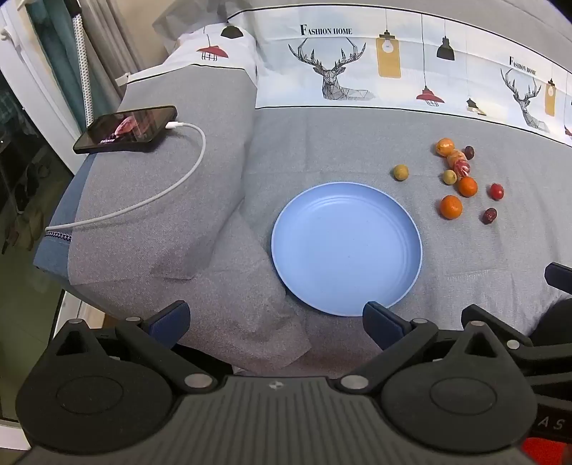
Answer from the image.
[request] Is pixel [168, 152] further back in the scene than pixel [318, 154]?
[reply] nope
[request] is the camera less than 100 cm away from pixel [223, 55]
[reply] yep
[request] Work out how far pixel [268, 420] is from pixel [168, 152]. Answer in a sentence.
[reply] The distance separating pixel [268, 420] and pixel [168, 152] is roughly 30.0 cm.
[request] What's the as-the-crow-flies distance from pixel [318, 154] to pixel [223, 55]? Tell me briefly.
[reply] Straight-line distance, pixel [318, 154] to pixel [223, 55]: 29.0 cm.
